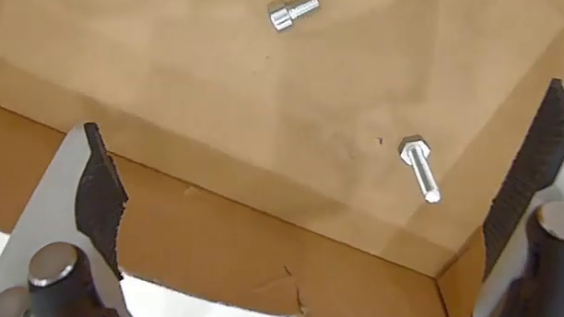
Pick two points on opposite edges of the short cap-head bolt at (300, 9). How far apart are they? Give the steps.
Real size ≈ 2.3 cm
Edges: (269, 20), (320, 3)
Size in the image = √((320 - 269)² + (20 - 3)²) = 54 px
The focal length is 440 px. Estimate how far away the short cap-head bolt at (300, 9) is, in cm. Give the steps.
Depth = focal length × real size / size in the image = 440 × 2.3 / 54 = 18.7 cm
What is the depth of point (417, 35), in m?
0.20
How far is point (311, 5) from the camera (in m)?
0.19
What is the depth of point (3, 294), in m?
0.08
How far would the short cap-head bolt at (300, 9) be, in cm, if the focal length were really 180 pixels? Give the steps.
Depth = focal length × real size / size in the image = 180 × 2.3 / 54 = 7.7 cm
